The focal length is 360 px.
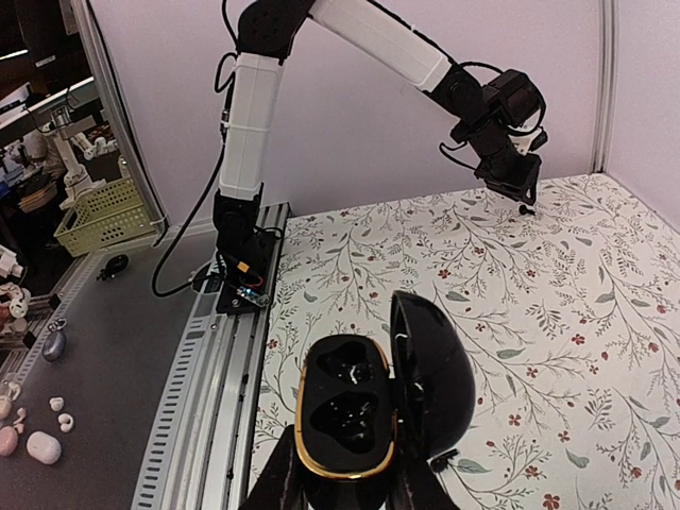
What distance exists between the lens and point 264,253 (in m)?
0.585

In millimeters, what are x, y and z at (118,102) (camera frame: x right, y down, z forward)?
(-441, -298, 582)

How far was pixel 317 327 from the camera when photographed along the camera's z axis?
1.494ft

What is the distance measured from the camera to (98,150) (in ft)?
3.343

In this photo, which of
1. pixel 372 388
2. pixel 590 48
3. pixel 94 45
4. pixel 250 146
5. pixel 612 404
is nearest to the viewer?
pixel 372 388

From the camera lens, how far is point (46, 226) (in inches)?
106.35

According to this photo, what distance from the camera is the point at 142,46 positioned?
53.3 centimetres

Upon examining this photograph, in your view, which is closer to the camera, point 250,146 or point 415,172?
point 250,146

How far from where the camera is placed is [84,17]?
1.526 ft

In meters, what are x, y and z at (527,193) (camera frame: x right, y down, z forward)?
(0.310, -0.098, 0.543)

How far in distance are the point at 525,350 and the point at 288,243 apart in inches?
16.46

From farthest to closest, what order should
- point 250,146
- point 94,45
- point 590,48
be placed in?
point 590,48, point 94,45, point 250,146

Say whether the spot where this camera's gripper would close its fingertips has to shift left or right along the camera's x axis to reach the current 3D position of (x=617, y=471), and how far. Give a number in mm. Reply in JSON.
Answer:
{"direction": "right", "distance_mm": 255}

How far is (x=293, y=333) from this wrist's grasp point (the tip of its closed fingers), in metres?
0.370

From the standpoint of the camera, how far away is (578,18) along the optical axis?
515 millimetres

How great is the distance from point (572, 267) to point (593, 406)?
0.746 ft

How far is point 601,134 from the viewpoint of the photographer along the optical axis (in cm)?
64.3

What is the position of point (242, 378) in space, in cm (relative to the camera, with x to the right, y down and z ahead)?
(-11.7, 15.0, 40.5)

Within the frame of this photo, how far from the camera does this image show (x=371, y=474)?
2.50 inches

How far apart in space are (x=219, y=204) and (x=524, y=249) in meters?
0.451

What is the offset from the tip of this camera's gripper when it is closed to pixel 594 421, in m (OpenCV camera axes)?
(0.251, 0.115, 0.179)

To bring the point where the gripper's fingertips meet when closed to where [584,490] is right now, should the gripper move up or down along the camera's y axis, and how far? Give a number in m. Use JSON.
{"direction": "down", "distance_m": 0.159}

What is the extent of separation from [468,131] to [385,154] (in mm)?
265

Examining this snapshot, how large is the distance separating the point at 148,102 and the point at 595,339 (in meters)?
0.827

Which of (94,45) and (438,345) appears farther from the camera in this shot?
(94,45)

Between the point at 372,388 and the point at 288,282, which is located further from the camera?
the point at 288,282

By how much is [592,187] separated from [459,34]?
40.1 cm
